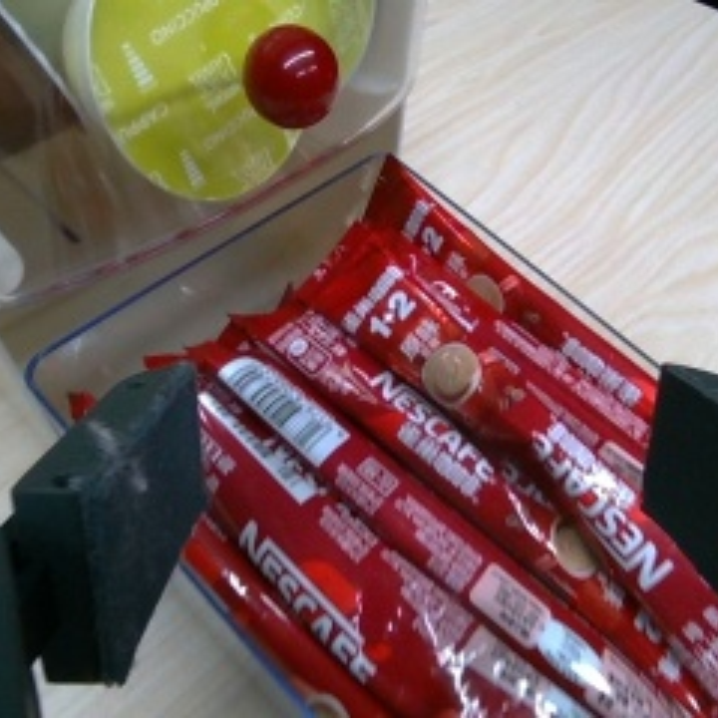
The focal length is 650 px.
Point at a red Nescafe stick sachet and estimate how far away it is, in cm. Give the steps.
Location: (414, 647)
Endpoints: (319, 638), (392, 555)
Apparent size = √((392 − 319)² + (638 − 555)²) = 111 px
Real size ≈ 2.2 cm
Depth = focal length × real size / apparent size = 650 × 2.2 / 111 = 12.9 cm
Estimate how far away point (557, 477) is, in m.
0.145
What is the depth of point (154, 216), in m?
0.135
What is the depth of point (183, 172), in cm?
13.2
